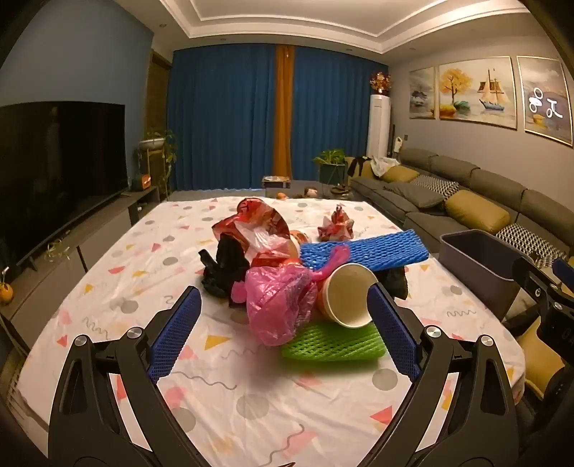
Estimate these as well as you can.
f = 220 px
Quick one: depth of pixel (x=189, y=266), in cm? -> 37 cm
Quick one: pixel (x=172, y=92) nearer the lens than pixel (x=320, y=181)? -> no
Could you tell me how far apart pixel (x=172, y=92) and pixel (x=380, y=70) really are, in cm? -> 349 cm
What distance separates pixel (x=155, y=232) from the camera, in cm? -> 48 cm
When you look at this photo, can you tell me which of the two, pixel (x=275, y=412) or pixel (x=310, y=163), is positioned farther away from the camera that took it? -> pixel (x=310, y=163)
please estimate depth for pixel (x=380, y=70)
[cm] -> 279 cm
